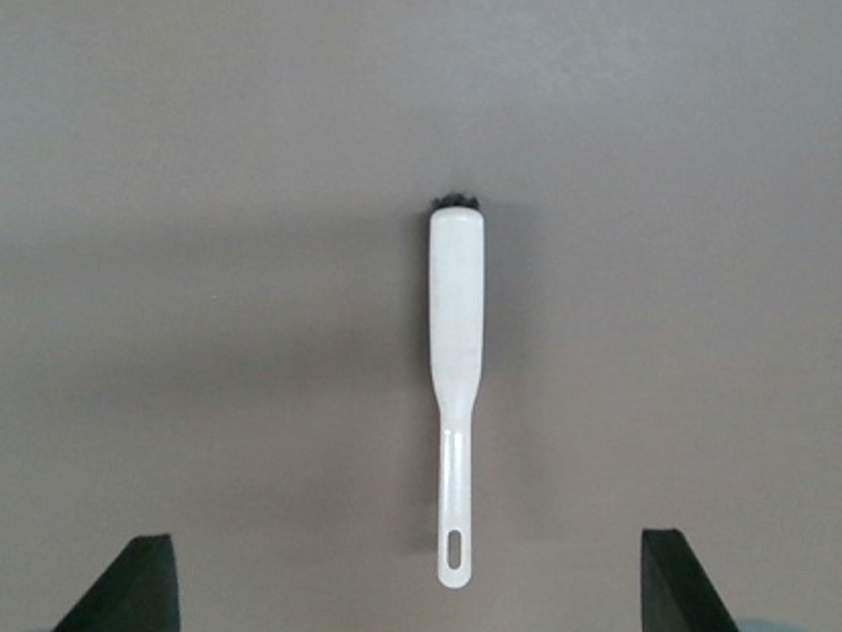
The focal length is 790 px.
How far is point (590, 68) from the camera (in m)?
0.591
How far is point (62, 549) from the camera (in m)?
0.659
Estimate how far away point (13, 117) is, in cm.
59.3
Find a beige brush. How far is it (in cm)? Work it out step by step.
Location: (453, 304)
Edges: (456, 206), (456, 588)
Span in the image = 588 - 206 = 382 px
True span ~ 27.8 cm
Distance from the camera = focal length * true span / span in the image = 790 * 27.8 / 382 = 57.5 cm
